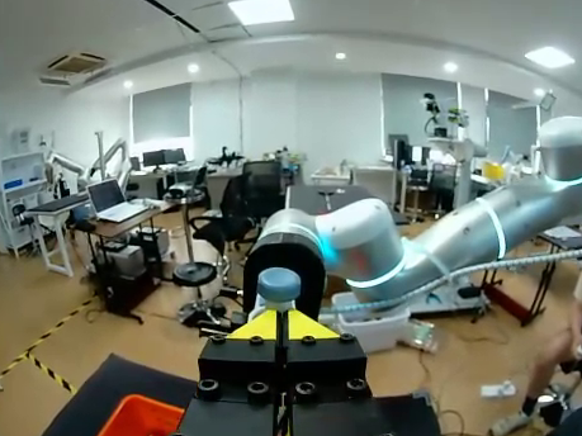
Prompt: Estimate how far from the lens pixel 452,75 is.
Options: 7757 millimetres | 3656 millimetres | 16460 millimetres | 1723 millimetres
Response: 3656 millimetres

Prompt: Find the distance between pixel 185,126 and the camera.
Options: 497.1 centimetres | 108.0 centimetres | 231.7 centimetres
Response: 497.1 centimetres

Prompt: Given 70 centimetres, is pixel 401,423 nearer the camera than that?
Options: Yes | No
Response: Yes

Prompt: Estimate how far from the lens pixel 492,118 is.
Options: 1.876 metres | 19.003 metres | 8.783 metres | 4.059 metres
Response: 4.059 metres

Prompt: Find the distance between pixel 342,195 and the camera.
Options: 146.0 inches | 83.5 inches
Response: 83.5 inches

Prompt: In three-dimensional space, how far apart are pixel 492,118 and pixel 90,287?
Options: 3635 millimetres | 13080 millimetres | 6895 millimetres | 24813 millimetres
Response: 6895 millimetres

